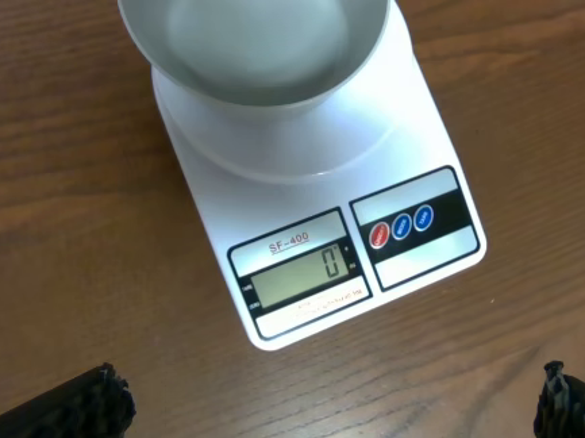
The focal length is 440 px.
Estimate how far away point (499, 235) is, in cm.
28.5
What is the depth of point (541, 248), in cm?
28.9
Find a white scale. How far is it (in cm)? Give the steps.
Location: (341, 234)
Edge pixels: (201, 214), (442, 121)
Size in pixels = √((442 − 201)² + (214 − 121)²) = 258 px
Physical size ≈ 15.0 cm
Depth = focal length × physical size / size in pixels = 440 × 15.0 / 258 = 25.6 cm
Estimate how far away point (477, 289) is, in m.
0.28
